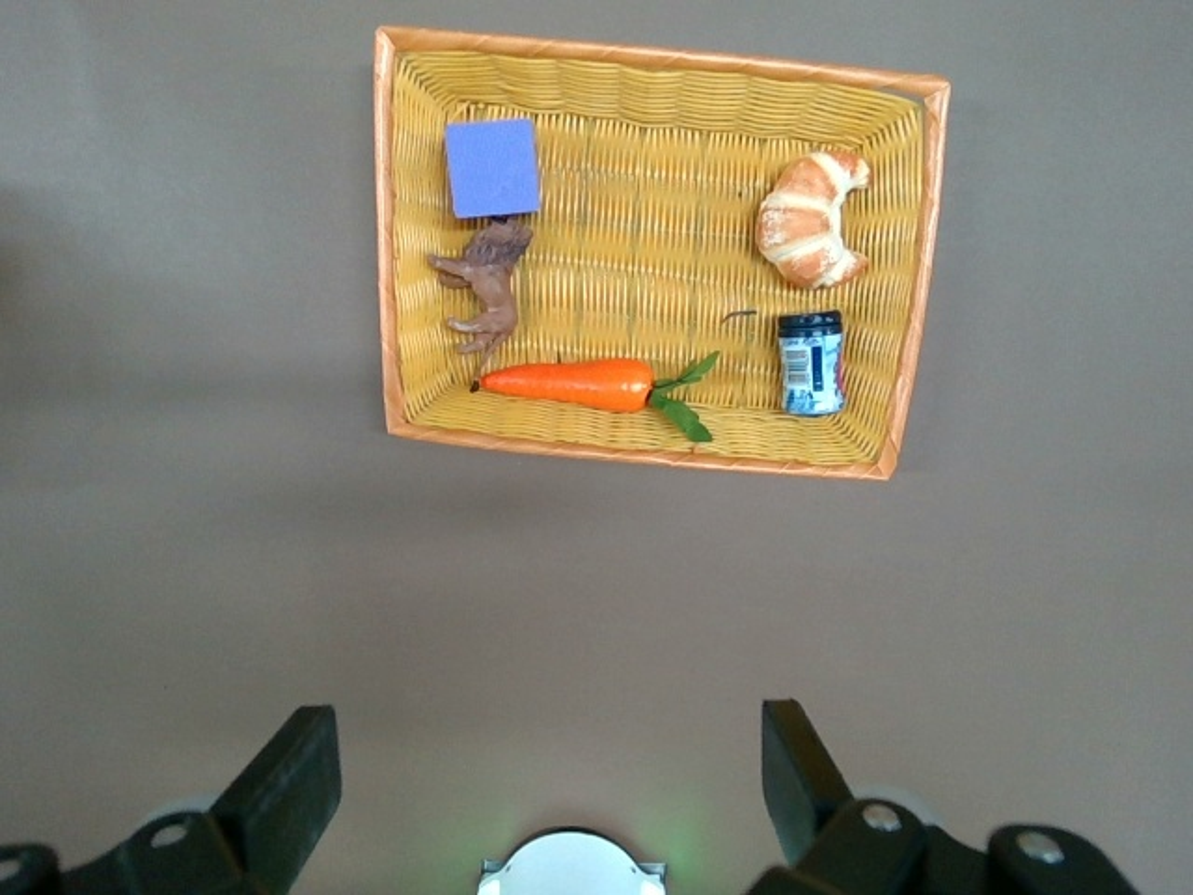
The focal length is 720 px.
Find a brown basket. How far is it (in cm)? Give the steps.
Pixel: (664, 144)
Opposite edges: (379, 233), (929, 279)
Apparent size = sqrt((929 - 379)^2 + (279 - 233)^2) = 552 px
True size ≈ 39.6 cm
Distance = focal length * true size / apparent size = 720 * 39.6 / 552 = 51.7 cm
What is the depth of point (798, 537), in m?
0.626
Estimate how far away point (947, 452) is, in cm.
60.5
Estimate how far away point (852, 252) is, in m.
0.543
